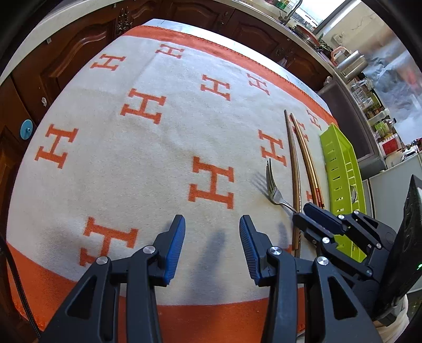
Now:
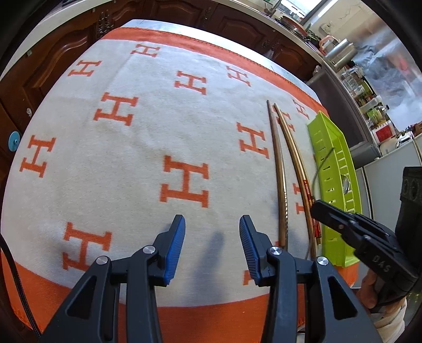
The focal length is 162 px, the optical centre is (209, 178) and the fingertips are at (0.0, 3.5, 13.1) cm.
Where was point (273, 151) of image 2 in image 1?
[289, 159]
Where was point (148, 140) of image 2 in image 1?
[177, 140]
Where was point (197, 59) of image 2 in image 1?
[220, 64]
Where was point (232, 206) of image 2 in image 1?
[254, 209]
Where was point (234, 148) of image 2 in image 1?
[256, 154]
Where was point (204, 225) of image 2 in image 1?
[228, 225]
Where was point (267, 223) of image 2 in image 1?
[282, 226]
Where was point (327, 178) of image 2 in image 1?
[336, 188]
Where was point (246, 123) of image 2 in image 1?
[266, 131]
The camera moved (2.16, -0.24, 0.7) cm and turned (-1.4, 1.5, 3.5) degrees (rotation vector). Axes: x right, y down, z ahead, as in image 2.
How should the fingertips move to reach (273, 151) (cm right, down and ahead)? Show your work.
In image 1: (289, 159)
Lens distortion: too large to triangulate
Depth ≈ 21.5 cm
Right of the camera ≈ 8.9 cm
Down from the camera ≈ -3.9 cm
Offset = (right, down, depth) - fingertips = (8.9, -3.9, 21.5) - (0.0, 3.5, 13.1) = (8.9, -7.4, 8.4) cm
Between the fingers? no
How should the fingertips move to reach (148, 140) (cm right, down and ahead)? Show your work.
In image 1: (177, 140)
Lens distortion: too large to triangulate
Depth ≈ 15.1 cm
Right of the camera ≈ -6.1 cm
Down from the camera ≈ -3.9 cm
Offset = (right, down, depth) - fingertips = (-6.1, -3.9, 15.1) - (0.0, 3.5, 13.1) = (-6.1, -7.4, 2.0) cm
Between the fingers? no
